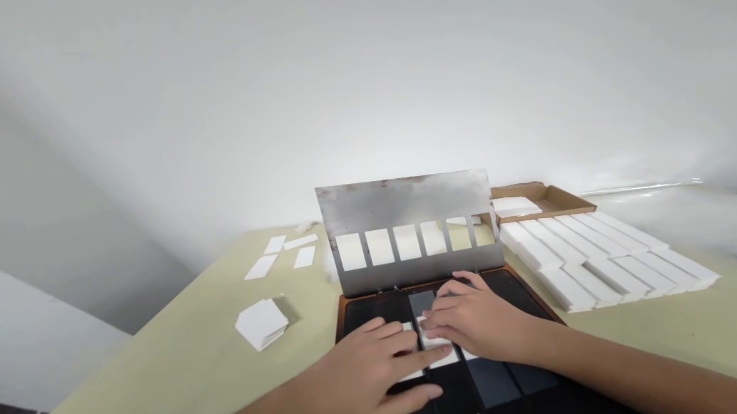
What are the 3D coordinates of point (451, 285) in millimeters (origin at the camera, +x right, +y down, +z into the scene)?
(118, 150, 309)

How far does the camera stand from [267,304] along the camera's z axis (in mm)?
431

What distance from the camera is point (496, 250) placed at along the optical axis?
14.53 inches

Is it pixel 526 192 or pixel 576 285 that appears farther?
pixel 526 192

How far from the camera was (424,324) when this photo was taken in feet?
1.007

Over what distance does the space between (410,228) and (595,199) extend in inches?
25.70

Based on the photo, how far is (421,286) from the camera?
38.2 centimetres

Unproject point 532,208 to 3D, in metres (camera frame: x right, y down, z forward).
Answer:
(0.437, 0.007, 0.526)

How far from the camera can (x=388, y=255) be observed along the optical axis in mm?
380

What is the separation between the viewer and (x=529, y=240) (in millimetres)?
387

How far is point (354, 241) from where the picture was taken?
380 mm

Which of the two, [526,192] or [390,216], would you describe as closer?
[390,216]

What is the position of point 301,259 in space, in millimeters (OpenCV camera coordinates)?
(-139, 153, 544)

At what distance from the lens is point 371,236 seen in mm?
379

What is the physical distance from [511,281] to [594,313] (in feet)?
0.396

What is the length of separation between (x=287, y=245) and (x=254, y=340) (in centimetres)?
27.1

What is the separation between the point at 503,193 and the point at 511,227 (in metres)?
0.181

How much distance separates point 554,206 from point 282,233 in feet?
2.466

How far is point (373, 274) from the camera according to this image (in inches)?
15.04

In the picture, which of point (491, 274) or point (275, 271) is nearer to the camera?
point (491, 274)

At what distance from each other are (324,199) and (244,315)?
0.918 ft
